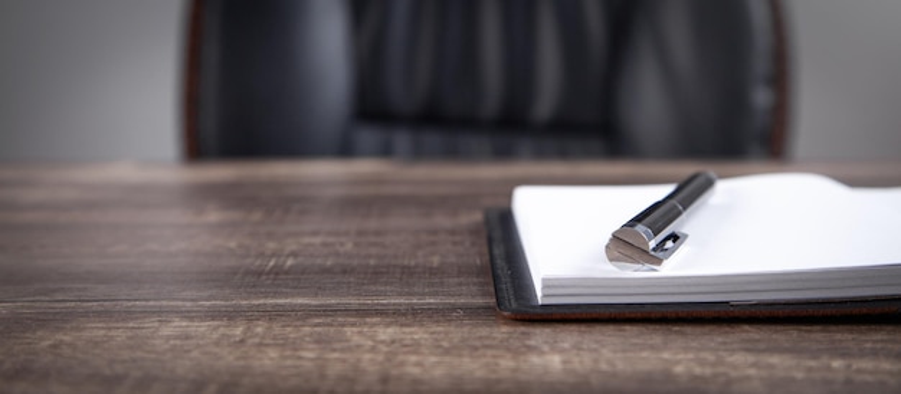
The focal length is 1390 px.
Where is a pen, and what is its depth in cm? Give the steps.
Location: (658, 226)
Endpoints: (616, 266), (713, 173)
Size in pixels = √((713 − 616)² + (266 − 173)²) = 134 px
Physical size ≈ 5.5 cm
Depth = focal length × physical size ÷ size in pixels = 1390 × 5.5 ÷ 134 = 57.1 cm
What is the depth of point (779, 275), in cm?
54.1
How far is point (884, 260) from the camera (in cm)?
54.6
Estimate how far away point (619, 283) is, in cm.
54.2
